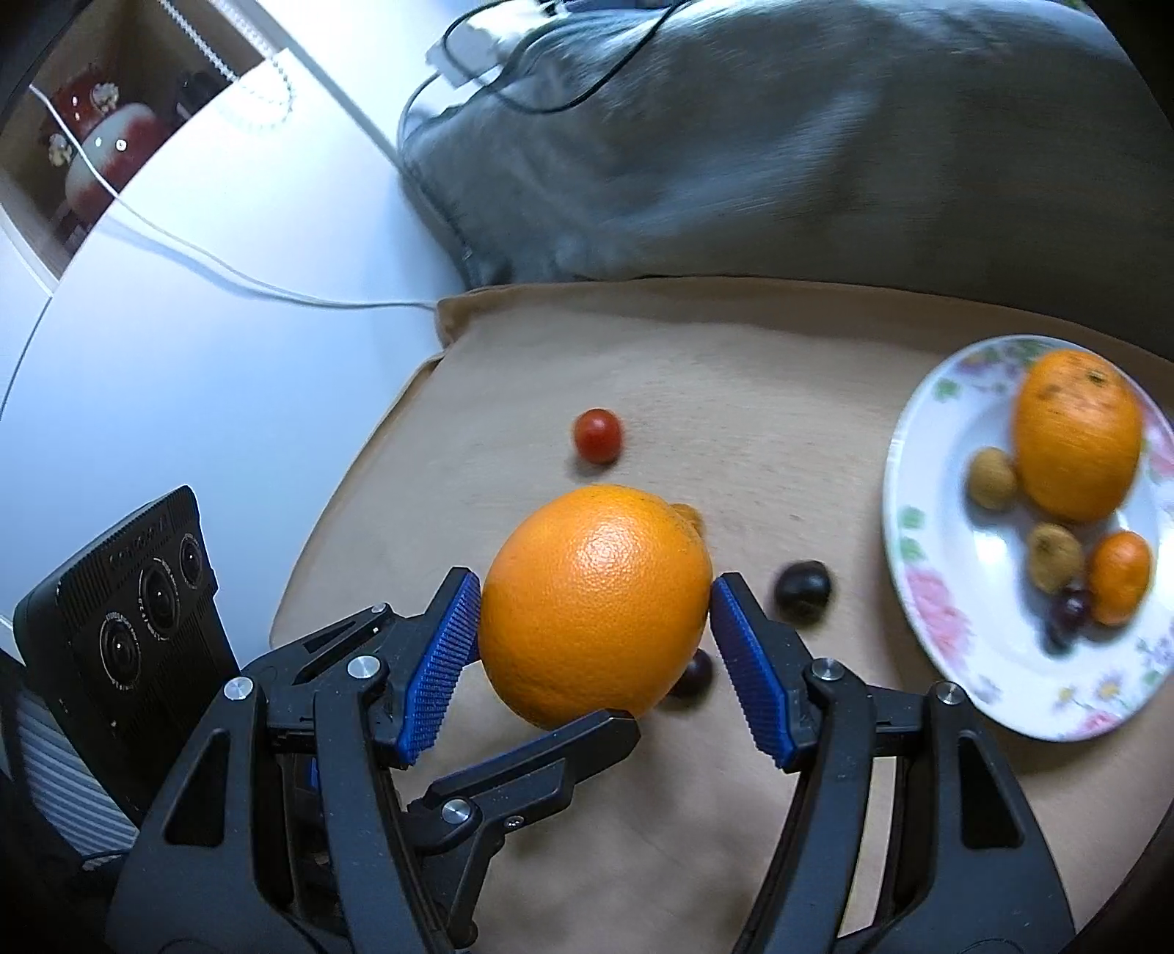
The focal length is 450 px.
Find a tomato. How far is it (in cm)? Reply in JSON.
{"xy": [596, 435], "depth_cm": 25.2}
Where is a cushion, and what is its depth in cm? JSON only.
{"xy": [808, 147], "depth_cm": 15.5}
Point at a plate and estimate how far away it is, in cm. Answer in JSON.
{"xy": [947, 588], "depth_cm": 12.5}
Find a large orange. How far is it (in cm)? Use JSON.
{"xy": [599, 606], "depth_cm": 10.0}
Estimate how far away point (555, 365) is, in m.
0.339
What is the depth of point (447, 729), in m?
0.217
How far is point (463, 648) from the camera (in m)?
0.101
